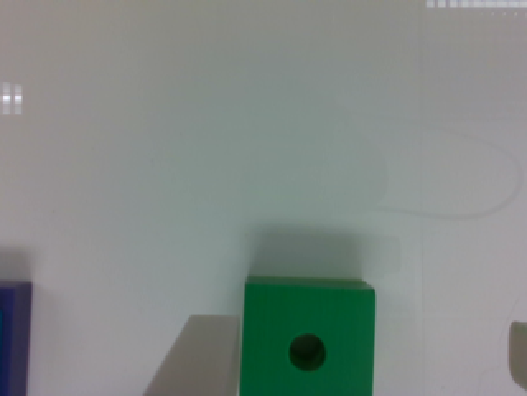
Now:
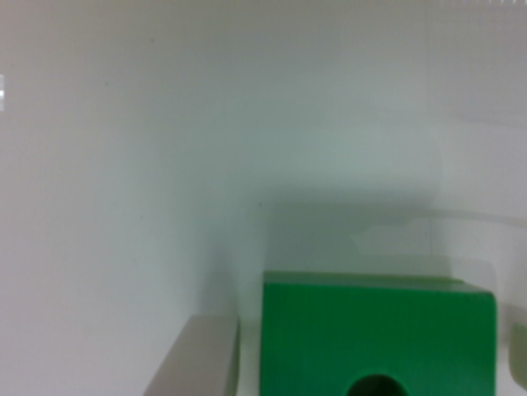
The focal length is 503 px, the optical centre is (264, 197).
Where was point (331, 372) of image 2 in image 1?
[282, 333]
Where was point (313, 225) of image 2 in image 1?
[279, 251]
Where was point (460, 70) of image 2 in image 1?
[367, 160]
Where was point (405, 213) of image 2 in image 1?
[334, 245]
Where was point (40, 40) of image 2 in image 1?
[119, 141]
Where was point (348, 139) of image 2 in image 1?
[300, 200]
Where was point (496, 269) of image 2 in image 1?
[387, 278]
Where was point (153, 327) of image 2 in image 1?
[184, 311]
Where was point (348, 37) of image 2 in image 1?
[301, 140]
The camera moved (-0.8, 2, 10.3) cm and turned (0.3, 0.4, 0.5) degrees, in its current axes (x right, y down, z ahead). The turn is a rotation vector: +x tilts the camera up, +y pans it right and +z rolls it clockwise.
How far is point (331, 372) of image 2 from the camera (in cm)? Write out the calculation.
Same point in image 1: (282, 333)
Lens distortion: small
Without the rotation = (282, 333) rotated by (-0.3, -0.4, -0.5) degrees = (280, 336)
Parallax in x = 280 - 331 = -51 px
Pixels from centre = 280 - 264 = 16 px
Depth = (focal length × move right - pixels from centre × move ahead) / parallax = (503 × (-0.8) - 16 × 10.3) / (-51) = (-402.4 - 164.8) / (-51) = -567.2 / (-51) = 11.1 cm
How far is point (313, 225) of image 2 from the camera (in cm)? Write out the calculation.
Same point in image 1: (279, 251)
Lens distortion: small
Without the rotation = (279, 251) rotated by (-0.3, -0.4, -0.5) degrees = (276, 254)
Parallax in x = 276 - 313 = -37 px
Pixels from centre = 276 - 264 = 12 px
Depth = (focal length × move right - pixels from centre × move ahead) / parallax = (503 × (-0.8) - 12 × 10.3) / (-37) = (-402.4 - 123.6) / (-37) = -526 / (-37) = 14.2 cm
